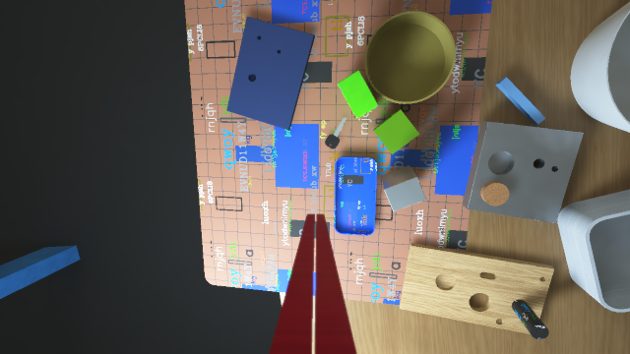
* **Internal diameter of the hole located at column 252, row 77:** 12 mm
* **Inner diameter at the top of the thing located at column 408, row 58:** 104 mm
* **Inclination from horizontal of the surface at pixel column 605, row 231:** 0 deg
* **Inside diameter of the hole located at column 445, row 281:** 29 mm
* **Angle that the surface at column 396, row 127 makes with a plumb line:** 90 deg
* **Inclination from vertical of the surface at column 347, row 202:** 90 deg
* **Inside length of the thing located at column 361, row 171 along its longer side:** 117 mm
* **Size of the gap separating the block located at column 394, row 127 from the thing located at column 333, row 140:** 42 mm
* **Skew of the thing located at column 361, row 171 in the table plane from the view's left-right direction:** 90 deg
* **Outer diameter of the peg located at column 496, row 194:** 31 mm
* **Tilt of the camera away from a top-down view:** 15 deg
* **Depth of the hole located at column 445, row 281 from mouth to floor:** 6 mm
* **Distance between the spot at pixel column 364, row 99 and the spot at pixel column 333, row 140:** 112 mm
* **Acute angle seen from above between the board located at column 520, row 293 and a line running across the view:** 6 deg
